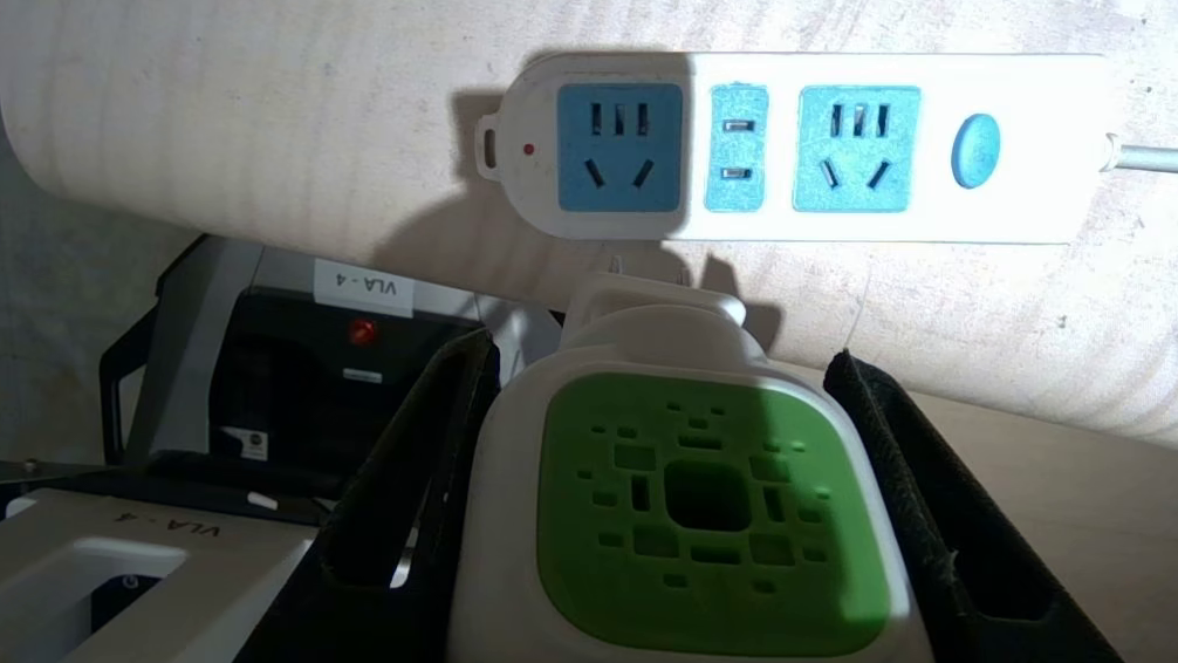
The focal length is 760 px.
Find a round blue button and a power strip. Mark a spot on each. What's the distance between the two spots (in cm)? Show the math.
Round blue button: at (976, 145), depth ≈ 20.3 cm
Power strip: at (642, 145), depth ≈ 20.3 cm
Gap in the image plane ≈ 9.0 cm
Depth gap = 20.3 − 20.3 = 0.0 cm
Total distance = √(gap in the image plane² + depth gap²) = √(9.0² + 0.0²) = 9.0 cm
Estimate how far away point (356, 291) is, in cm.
75.7
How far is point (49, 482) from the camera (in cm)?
45.0
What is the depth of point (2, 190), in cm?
95.0
